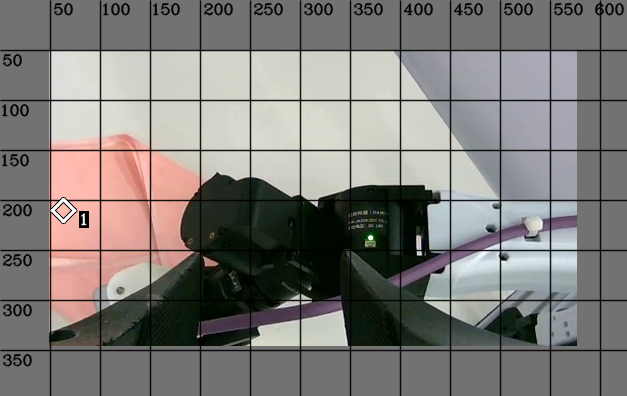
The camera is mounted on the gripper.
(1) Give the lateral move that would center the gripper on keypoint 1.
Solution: Left 9.9 inches
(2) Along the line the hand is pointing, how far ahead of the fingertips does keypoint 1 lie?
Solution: Roughly 8.7 inches
